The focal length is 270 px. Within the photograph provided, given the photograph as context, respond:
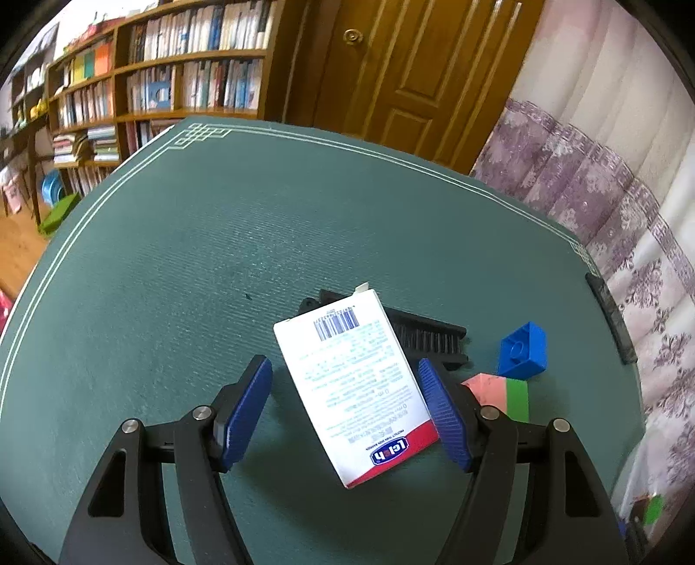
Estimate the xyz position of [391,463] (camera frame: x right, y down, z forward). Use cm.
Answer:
(2.0, 7.1, 9.3)

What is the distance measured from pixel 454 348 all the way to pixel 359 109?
1076 millimetres

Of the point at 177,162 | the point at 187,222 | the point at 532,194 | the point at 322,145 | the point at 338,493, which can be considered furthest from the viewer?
the point at 532,194

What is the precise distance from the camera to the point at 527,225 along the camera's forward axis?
0.325m

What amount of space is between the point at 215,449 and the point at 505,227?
0.362m

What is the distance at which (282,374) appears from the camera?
0.131m

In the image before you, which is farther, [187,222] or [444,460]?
[187,222]

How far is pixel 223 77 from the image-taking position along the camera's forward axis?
687 mm

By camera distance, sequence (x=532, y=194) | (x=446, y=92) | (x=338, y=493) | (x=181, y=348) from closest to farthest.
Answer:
(x=338, y=493) < (x=181, y=348) < (x=532, y=194) < (x=446, y=92)

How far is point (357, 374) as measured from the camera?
0.338 ft

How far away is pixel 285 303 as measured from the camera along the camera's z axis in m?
0.157

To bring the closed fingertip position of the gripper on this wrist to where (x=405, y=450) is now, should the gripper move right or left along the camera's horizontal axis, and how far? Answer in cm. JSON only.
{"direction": "right", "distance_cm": 2.6}

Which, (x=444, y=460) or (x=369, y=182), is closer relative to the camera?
(x=444, y=460)

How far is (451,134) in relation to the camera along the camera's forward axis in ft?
3.039

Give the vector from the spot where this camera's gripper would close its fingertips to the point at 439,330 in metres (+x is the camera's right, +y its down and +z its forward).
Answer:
(0.057, -0.011, 0.019)

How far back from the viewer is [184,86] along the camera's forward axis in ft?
2.251

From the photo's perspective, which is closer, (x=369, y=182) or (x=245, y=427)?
(x=245, y=427)

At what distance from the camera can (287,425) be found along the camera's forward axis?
11.6cm

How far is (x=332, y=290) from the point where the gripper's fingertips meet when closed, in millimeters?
54

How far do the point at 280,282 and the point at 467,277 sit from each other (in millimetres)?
153

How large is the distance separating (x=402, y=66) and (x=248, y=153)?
914mm

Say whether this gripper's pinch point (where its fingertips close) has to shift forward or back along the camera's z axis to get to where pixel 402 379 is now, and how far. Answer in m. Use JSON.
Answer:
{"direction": "back", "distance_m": 0.025}

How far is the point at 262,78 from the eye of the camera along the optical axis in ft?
2.126

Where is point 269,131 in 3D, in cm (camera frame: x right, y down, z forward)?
(-9.9, -21.3, 30.3)

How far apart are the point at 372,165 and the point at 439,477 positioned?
1.016ft

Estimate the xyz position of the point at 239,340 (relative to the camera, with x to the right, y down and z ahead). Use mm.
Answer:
(-57, 27, 136)

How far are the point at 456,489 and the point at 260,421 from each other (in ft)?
0.370
